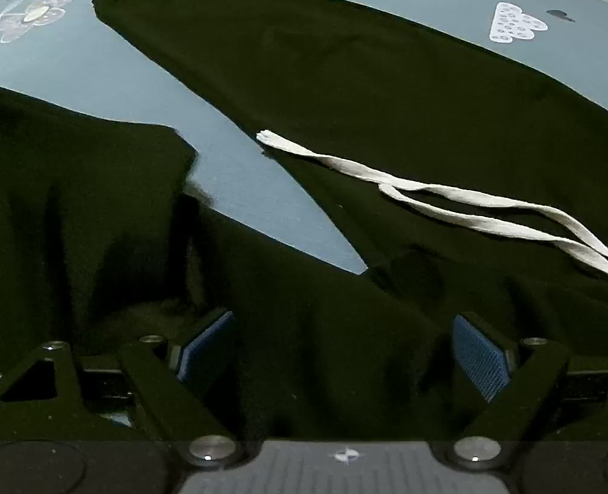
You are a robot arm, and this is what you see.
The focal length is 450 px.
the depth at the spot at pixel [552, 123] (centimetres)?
31.0
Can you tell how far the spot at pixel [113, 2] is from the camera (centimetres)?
53.6
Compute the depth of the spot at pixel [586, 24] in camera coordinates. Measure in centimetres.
45.2
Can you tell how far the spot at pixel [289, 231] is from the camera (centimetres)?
27.3
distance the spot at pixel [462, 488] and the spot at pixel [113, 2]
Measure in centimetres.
68.9
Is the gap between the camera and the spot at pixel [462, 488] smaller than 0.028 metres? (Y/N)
N
